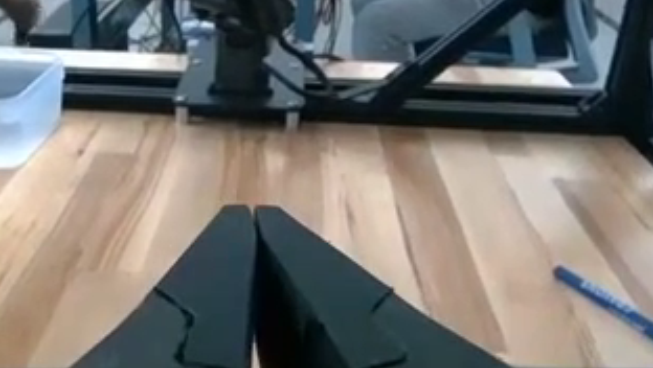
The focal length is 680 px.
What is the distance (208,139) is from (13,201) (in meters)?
0.19

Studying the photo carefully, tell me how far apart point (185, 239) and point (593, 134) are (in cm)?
41.3

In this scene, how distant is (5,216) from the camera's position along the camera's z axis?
18.84 inches

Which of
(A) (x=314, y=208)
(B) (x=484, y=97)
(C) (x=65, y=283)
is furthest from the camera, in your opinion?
(B) (x=484, y=97)

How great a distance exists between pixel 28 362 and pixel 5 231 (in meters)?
0.14

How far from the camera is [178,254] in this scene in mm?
463

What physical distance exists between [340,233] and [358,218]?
26 millimetres

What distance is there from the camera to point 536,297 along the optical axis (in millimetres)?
461

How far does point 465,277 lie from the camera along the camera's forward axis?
0.47 metres

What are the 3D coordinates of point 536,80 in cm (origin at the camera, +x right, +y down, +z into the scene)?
(22.1, -11.3, 77.5)

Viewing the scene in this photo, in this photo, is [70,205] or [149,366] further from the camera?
[70,205]

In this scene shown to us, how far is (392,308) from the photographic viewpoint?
0.243 ft

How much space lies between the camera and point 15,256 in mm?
440

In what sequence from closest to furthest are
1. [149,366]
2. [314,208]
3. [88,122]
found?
[149,366], [314,208], [88,122]

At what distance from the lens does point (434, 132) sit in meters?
0.67

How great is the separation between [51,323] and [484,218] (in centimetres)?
32.1

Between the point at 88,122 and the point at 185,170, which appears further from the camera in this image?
the point at 88,122

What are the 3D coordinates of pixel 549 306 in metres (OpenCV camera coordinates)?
(0.132, 0.073, 0.454)

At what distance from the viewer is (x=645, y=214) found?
0.57m

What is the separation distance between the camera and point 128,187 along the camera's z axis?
532 mm

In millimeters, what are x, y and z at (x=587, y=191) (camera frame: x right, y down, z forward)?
(204, 4, 591)

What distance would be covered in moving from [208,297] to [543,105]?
26.42 inches

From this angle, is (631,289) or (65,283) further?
(631,289)
